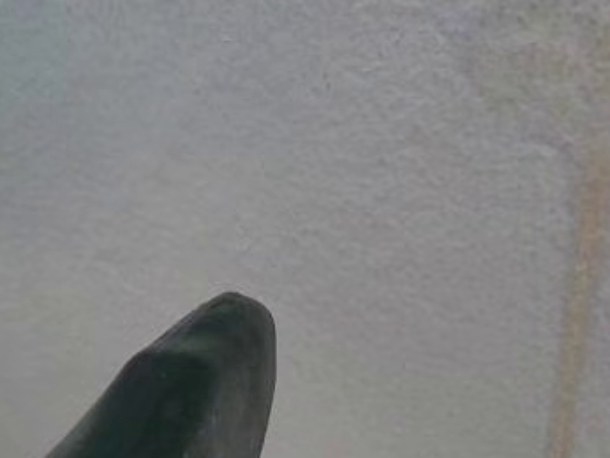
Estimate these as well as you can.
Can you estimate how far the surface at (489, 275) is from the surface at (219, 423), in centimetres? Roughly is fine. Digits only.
12
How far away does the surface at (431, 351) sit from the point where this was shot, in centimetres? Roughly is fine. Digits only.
20
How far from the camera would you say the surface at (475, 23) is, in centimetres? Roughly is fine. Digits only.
15
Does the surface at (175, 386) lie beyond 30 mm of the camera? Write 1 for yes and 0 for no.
1
